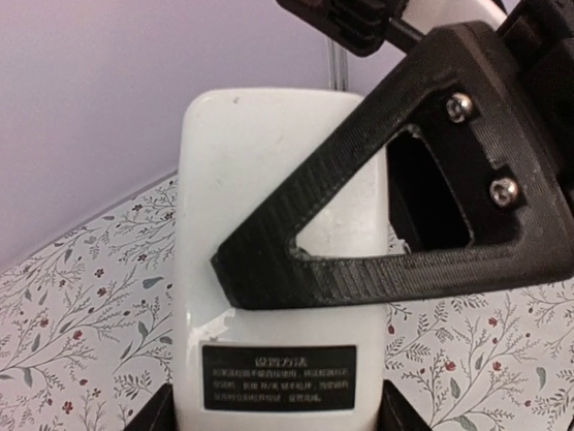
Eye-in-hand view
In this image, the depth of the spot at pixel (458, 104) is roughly 2.8 in.
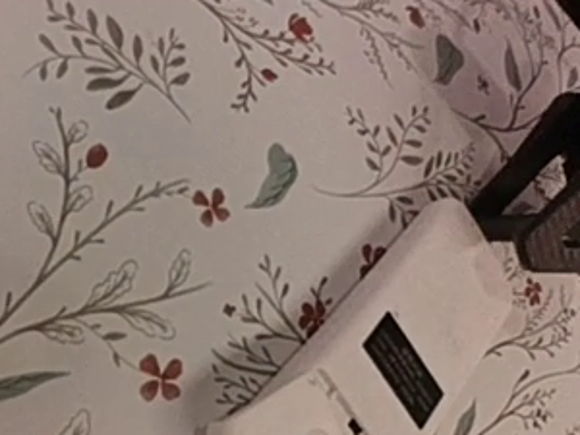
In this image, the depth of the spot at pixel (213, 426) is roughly 6.6 in.
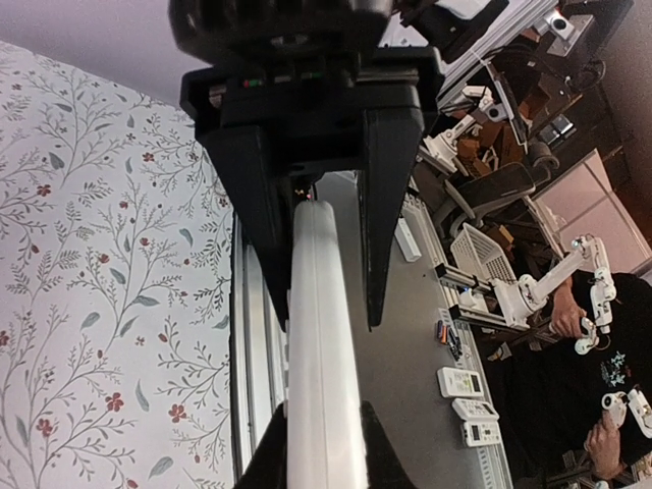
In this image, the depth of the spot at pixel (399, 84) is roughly 4.6 in.
